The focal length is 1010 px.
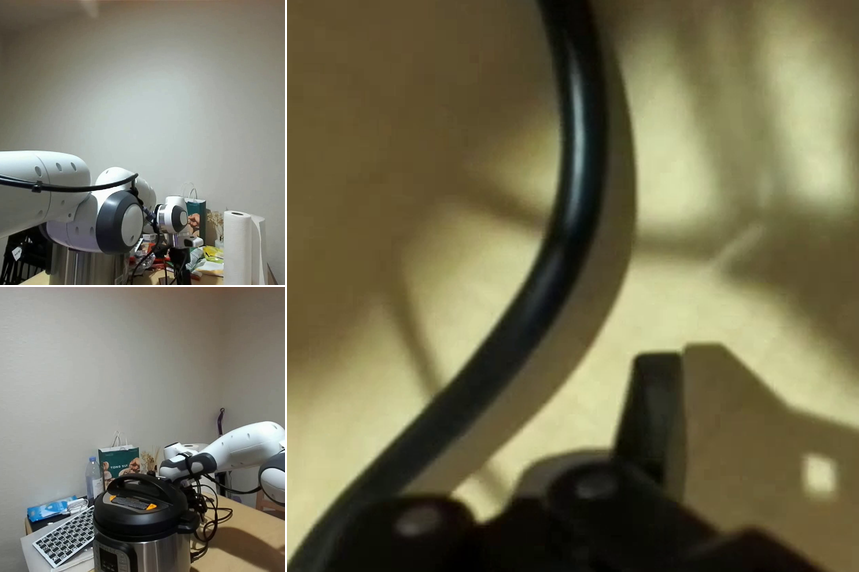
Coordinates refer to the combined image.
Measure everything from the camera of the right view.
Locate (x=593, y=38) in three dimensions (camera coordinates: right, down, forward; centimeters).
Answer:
(0.4, -3.9, 16.1)

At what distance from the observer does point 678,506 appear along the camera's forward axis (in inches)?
4.43

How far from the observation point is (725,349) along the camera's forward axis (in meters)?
0.173

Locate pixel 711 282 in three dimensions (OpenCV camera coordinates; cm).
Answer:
(2.3, 0.0, 16.9)

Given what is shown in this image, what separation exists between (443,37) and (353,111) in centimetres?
2.3

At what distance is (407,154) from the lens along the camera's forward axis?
7.20 inches

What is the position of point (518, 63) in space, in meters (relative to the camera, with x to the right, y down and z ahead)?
(-0.008, -0.036, 0.168)

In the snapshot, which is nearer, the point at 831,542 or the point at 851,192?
the point at 851,192

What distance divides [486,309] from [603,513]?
8.2cm

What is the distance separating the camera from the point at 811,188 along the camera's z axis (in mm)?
156

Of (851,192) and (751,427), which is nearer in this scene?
(851,192)

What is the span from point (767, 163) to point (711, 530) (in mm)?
71

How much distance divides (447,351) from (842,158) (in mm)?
84

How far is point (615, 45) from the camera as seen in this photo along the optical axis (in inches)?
6.34

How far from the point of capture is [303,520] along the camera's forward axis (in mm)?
229

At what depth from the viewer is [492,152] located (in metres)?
0.176

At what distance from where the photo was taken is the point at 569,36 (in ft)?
0.525

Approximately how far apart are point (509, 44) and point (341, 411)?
0.282 ft

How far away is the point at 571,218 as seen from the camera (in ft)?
0.565

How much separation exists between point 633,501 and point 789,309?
62 millimetres

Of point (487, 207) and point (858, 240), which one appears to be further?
point (487, 207)
